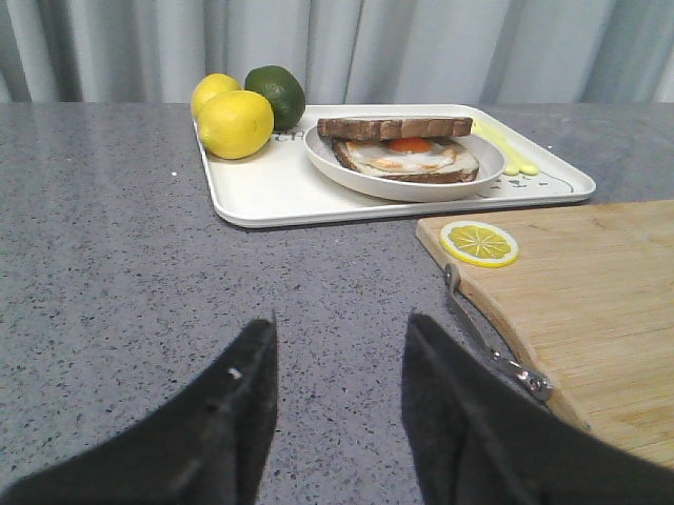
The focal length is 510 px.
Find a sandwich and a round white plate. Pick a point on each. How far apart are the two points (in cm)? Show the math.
Sandwich: pixel (408, 149), depth ≈ 49.2 cm
Round white plate: pixel (490, 157), depth ≈ 52.1 cm
Difference in the image plane ≈ 8.6 cm
Depth difference = 52.1 − 49.2 = 2.9 cm
Distance = √(difference in the image plane² + depth difference²) = √(8.6² + 2.9²) = 9.1 cm
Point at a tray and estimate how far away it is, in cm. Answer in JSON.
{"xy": [272, 188], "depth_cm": 46.8}
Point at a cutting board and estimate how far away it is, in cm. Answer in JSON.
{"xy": [581, 307], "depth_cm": 33.6}
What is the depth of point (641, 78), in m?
0.867
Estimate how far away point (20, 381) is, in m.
0.265
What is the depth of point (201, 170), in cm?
49.2
